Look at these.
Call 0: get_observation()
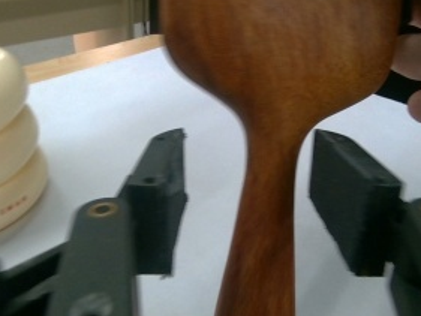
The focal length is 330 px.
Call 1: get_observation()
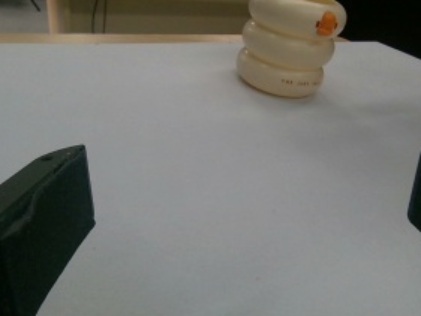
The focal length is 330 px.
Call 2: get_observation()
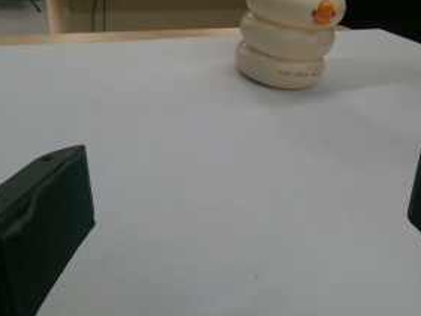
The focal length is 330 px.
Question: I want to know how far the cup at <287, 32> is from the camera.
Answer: 31.4cm

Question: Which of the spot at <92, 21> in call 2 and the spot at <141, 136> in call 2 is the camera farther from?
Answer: The spot at <92, 21> in call 2

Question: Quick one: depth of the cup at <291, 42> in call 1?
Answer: 32.2cm

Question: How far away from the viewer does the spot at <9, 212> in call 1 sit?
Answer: 6.1cm

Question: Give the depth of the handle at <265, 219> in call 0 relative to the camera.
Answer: 9.1cm

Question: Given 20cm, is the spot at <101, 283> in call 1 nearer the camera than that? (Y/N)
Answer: Y

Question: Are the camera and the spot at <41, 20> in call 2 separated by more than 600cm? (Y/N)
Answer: N

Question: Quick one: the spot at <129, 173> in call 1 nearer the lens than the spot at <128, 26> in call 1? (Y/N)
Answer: Y

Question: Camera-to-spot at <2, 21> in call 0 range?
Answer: 130.8cm

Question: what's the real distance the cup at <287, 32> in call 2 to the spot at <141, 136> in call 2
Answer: 17.9cm

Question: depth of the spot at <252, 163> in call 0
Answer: 9.4cm

